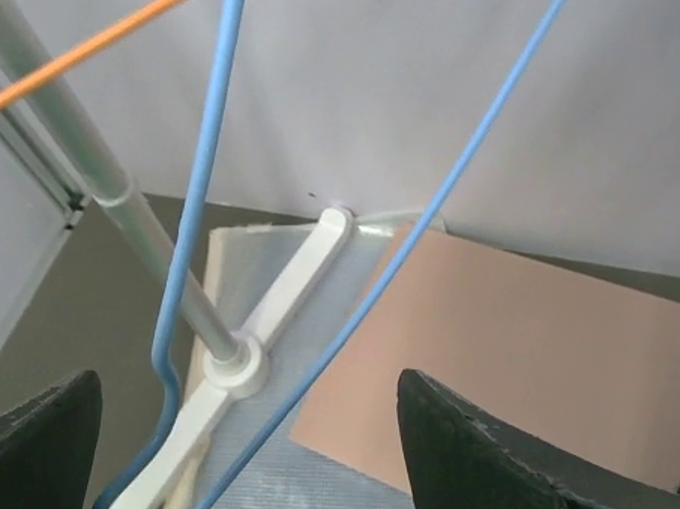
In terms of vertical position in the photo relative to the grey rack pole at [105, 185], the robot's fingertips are further down.
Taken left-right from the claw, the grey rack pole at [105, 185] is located 8.1 cm to the left.
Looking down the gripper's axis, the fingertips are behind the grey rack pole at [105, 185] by 17.5 cm.
